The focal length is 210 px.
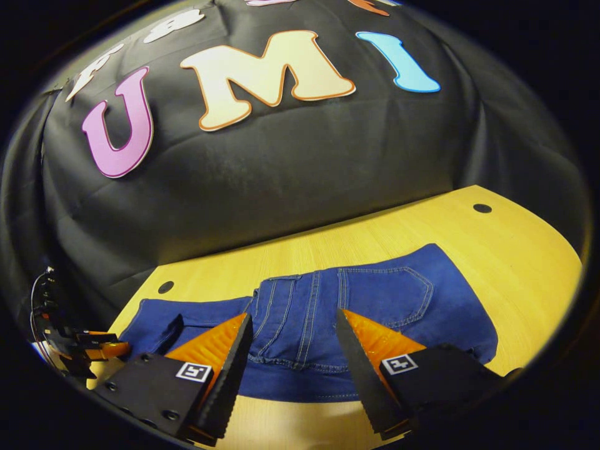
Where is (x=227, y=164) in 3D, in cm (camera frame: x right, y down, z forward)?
(-15.5, -15.1, 39.6)

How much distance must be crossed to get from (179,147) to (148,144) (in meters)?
0.083

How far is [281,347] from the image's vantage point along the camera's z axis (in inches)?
7.89

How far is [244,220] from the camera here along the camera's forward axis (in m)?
0.480

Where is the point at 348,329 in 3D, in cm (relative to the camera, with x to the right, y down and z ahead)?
(3.5, 8.2, 11.8)

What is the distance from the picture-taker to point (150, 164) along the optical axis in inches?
13.96

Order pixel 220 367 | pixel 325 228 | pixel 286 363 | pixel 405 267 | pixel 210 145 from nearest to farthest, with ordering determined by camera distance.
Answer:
pixel 220 367 < pixel 286 363 < pixel 405 267 < pixel 210 145 < pixel 325 228

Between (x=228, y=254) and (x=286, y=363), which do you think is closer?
(x=286, y=363)

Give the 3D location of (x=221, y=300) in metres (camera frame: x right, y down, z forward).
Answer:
(-0.158, 0.174, 0.357)

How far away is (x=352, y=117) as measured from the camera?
14.92 inches

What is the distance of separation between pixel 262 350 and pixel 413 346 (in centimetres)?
19.0

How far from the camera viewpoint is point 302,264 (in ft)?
1.320

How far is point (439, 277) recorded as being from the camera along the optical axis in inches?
8.44

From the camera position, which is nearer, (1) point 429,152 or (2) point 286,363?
(2) point 286,363

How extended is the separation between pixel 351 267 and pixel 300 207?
230 millimetres

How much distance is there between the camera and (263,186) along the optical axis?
437mm

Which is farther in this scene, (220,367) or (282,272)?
(282,272)

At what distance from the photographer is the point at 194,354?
7.6 cm

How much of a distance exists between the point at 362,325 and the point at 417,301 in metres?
0.137

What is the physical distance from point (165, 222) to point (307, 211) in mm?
380

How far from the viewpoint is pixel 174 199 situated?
0.417 m

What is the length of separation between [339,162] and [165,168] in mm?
403

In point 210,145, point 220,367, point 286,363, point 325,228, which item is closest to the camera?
point 220,367
